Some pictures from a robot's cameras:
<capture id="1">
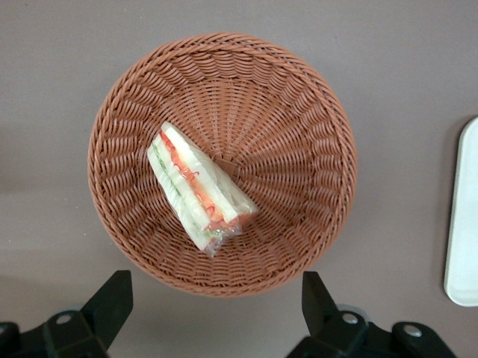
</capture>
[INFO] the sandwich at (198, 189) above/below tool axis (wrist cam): Up by 2.7 centimetres.
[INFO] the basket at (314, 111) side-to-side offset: Right by 9.2 centimetres.
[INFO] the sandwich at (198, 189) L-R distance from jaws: Left by 2.7 centimetres.
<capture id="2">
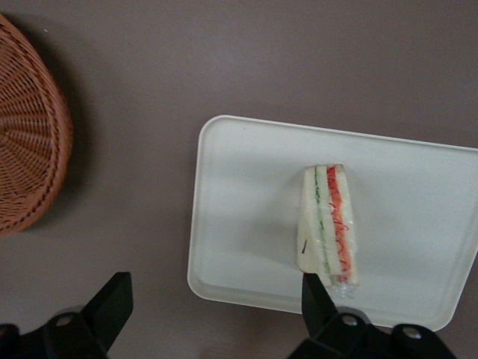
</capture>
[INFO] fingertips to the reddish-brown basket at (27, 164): Left by 27.5 centimetres, up by 3.9 centimetres, forward by 23.6 centimetres.
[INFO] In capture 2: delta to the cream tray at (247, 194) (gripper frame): Right by 2.1 centimetres, up by 0.0 centimetres, forward by 23.0 centimetres.
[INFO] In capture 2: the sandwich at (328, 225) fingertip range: 19.3 centimetres.
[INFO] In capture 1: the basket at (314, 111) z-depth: 31.5 centimetres.
